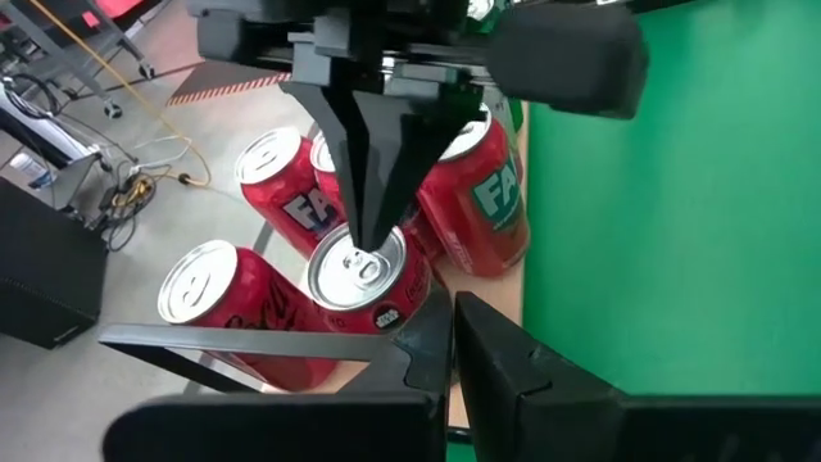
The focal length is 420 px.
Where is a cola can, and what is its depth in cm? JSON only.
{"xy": [368, 288], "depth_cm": 19.4}
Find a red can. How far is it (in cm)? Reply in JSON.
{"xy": [223, 290], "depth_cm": 22.8}
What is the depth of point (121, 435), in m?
0.035
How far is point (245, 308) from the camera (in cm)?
23.4
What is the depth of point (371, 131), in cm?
16.2
